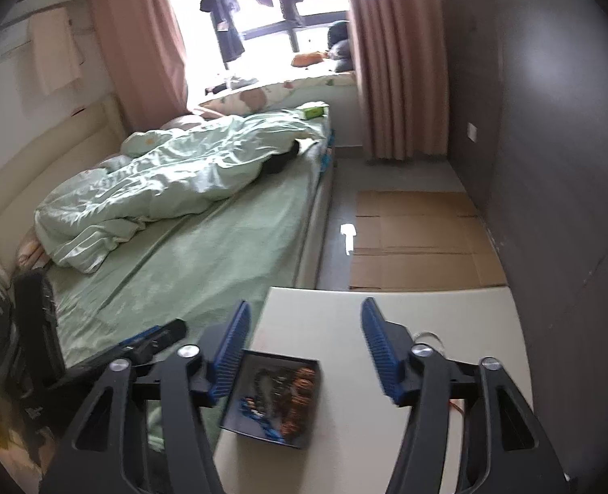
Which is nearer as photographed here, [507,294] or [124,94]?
[507,294]

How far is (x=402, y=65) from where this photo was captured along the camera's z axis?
3.604 feet

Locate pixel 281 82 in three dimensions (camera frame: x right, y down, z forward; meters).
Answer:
(-0.155, -1.133, 1.448)

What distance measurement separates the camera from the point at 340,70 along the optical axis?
1373 mm

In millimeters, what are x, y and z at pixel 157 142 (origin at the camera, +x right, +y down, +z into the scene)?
(-837, -591, 1155)

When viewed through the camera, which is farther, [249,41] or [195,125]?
[249,41]

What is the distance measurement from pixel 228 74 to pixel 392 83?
1.76 metres

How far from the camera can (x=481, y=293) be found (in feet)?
1.13

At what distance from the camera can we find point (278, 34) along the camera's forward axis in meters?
1.83

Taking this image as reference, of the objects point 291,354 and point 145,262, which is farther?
point 145,262

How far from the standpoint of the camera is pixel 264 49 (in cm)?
196.5

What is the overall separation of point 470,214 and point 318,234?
2.820 ft

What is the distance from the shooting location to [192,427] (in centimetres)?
4.4

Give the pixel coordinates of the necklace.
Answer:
(265, 380)

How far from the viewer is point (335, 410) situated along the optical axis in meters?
0.28

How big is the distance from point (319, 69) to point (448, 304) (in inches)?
74.73

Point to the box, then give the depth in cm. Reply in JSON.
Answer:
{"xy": [300, 439], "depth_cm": 21.5}

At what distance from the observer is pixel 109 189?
0.85 meters

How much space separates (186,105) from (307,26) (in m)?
1.45
